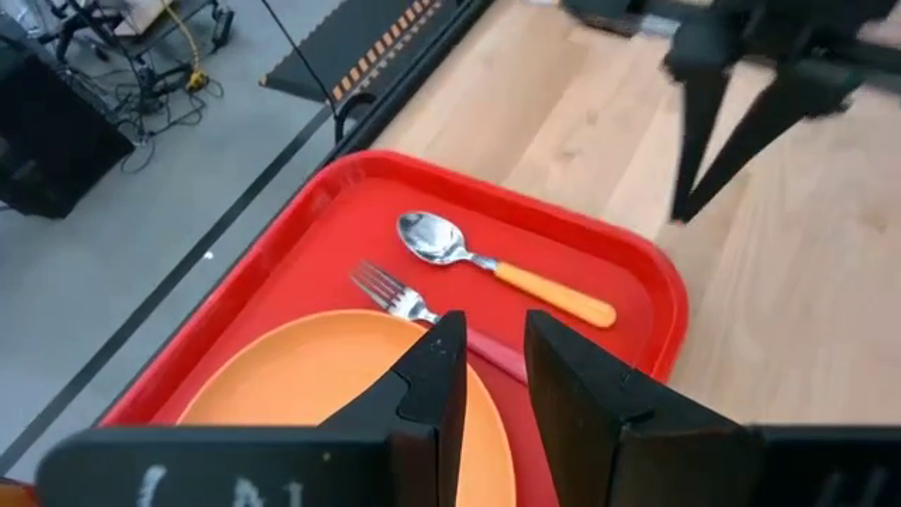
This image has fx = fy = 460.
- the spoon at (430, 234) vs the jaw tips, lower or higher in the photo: higher
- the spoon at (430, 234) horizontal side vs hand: left
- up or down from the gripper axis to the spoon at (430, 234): down
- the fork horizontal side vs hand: left
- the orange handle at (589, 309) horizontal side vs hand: right
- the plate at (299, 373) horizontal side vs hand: left
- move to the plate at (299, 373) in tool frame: 5.2 inches left, 5.9 inches down and 8.0 inches forward
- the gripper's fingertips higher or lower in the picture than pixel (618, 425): higher
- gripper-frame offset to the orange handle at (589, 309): 3.5 inches right, 3.8 inches down and 8.3 inches forward
